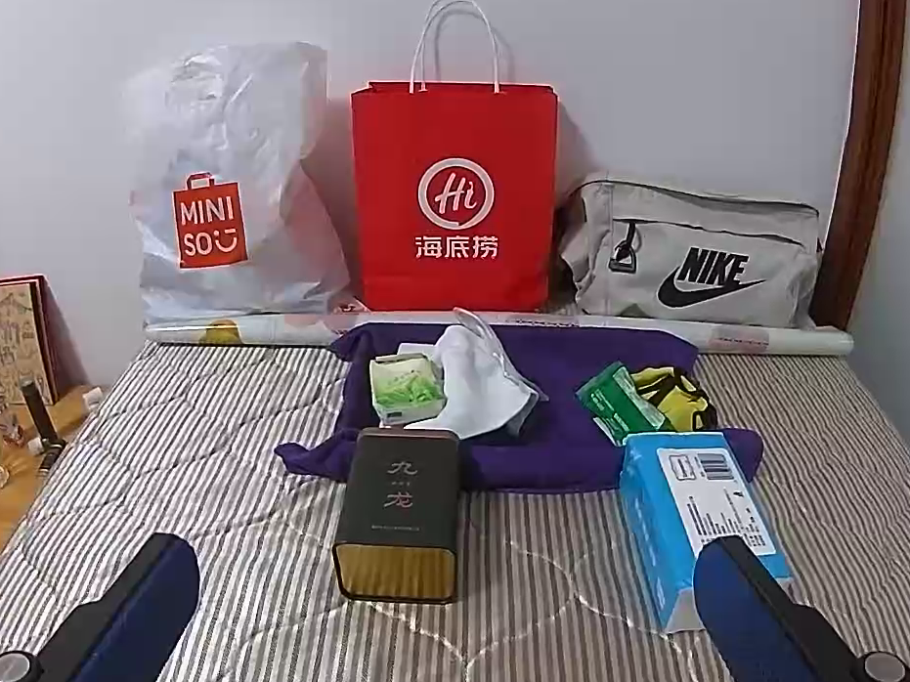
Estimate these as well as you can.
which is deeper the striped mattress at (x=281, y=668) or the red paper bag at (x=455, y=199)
red paper bag
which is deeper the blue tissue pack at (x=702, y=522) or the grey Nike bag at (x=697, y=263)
grey Nike bag
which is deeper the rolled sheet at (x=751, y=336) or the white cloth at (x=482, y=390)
rolled sheet
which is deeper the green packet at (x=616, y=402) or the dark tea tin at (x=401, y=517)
green packet
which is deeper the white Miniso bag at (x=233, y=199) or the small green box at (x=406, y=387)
white Miniso bag
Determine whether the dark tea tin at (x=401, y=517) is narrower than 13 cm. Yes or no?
yes
